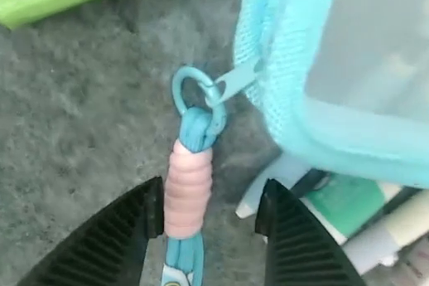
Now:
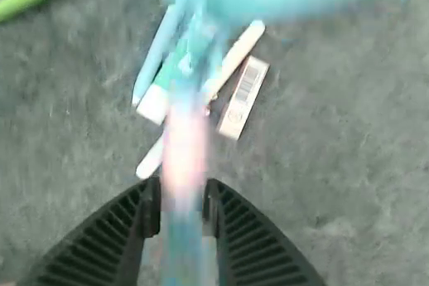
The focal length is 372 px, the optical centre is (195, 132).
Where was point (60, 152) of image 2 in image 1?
hidden
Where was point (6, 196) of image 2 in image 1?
out of view
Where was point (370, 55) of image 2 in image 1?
out of view
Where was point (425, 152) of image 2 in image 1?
out of view
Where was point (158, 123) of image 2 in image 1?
hidden
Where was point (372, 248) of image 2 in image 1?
out of view
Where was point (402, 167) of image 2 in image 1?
out of view
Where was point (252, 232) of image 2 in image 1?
on the gripper
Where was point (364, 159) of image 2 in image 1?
out of view
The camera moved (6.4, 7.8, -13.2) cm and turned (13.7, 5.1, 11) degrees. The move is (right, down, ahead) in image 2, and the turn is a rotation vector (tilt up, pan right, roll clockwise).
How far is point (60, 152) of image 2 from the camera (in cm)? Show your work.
Match in image 1: hidden, so can't triangulate
Depth by eye ≈ 25.8 cm
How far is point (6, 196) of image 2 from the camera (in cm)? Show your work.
Match in image 1: out of view, so can't triangulate
Depth by eye ≈ 25.5 cm
